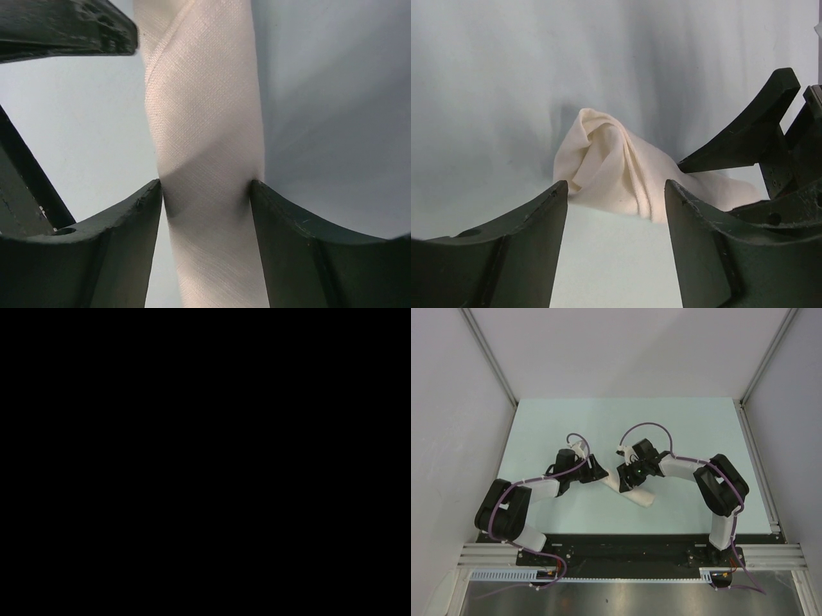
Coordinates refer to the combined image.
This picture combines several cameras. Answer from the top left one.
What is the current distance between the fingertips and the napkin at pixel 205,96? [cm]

5.4 cm

